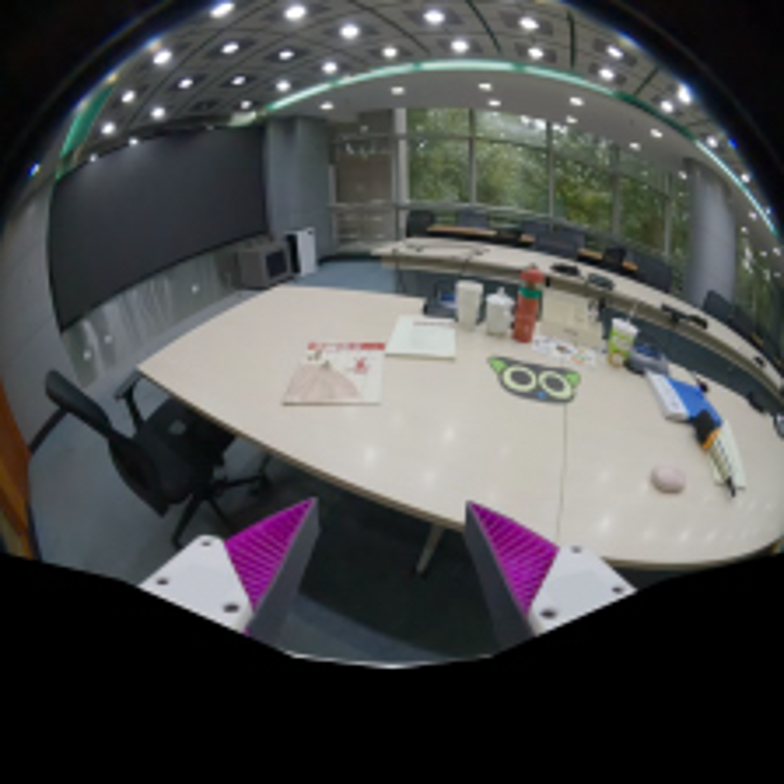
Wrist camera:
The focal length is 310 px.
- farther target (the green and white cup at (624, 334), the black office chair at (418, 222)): black office chair
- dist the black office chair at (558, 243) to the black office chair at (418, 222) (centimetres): 235
